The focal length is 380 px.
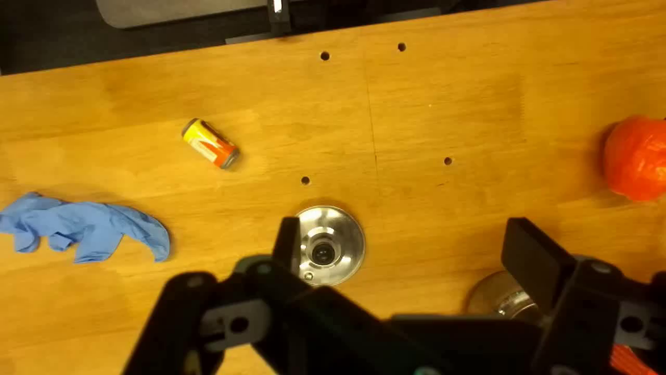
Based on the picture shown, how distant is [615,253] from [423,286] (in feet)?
0.763

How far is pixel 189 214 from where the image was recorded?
0.427 metres

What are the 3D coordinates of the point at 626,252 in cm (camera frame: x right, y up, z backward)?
(34.9, -7.5, -45.6)

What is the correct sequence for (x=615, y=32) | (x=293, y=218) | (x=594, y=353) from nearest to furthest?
(x=594, y=353) < (x=293, y=218) < (x=615, y=32)

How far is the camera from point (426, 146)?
42.0 cm

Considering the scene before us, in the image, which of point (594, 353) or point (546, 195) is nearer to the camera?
point (594, 353)

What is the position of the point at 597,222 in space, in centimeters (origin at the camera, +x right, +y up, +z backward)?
(30.8, -3.9, -44.7)

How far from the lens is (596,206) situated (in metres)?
0.444

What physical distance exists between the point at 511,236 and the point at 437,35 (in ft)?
0.996

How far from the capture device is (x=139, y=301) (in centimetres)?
44.7

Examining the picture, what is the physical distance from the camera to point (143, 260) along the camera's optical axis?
436 mm

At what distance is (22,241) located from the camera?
0.424m

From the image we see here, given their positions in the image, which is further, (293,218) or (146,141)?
(146,141)

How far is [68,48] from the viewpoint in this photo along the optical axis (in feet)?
3.633

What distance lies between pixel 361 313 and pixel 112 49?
128.2 cm

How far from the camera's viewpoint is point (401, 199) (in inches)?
16.97

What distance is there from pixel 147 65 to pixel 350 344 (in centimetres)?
40.5

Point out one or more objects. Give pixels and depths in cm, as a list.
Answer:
- lid [330,246]: 41.0 cm
- table [458,104]: 41.3 cm
- kettle [500,294]: 41.0 cm
